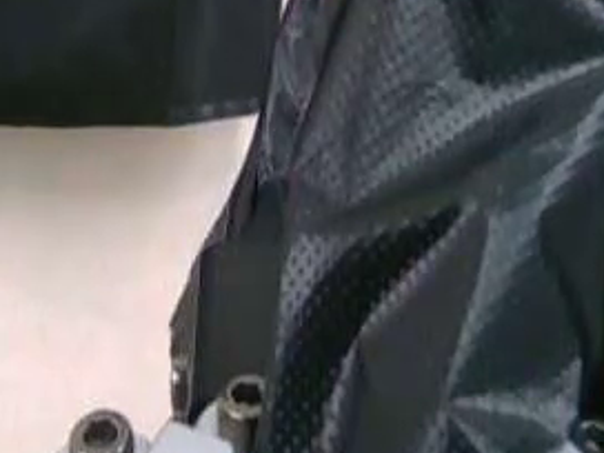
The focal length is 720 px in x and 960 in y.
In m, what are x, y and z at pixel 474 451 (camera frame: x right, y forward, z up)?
(0.018, 0.076, -0.018)

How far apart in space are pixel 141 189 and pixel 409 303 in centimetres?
46.3

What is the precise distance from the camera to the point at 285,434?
88mm

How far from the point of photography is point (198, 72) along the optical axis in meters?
0.461

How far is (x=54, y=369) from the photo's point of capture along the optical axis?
1.736 ft

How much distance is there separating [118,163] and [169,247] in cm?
7.4

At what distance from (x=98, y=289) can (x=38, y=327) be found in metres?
0.048

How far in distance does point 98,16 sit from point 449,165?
0.369m

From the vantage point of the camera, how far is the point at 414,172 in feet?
0.272

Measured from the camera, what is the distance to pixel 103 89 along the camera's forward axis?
426mm

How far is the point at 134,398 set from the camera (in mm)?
584

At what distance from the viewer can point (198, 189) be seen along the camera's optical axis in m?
0.553

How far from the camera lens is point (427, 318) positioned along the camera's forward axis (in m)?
0.078

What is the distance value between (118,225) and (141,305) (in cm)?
6.0

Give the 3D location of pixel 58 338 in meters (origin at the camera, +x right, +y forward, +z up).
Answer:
(-0.182, 0.523, -0.063)

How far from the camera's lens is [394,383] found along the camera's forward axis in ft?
0.261

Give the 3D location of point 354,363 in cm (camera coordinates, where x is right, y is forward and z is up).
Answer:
(0.6, 8.3, -1.2)
